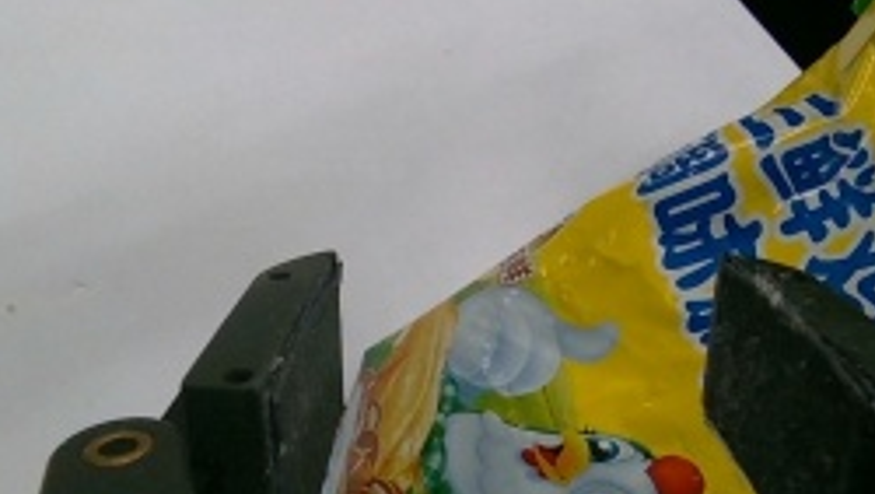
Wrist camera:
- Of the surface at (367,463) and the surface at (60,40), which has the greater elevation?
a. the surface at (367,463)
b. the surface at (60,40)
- a
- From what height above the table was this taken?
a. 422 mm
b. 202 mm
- b
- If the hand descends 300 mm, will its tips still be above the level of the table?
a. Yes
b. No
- b
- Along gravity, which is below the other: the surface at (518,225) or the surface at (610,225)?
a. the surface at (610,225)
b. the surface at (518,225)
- b
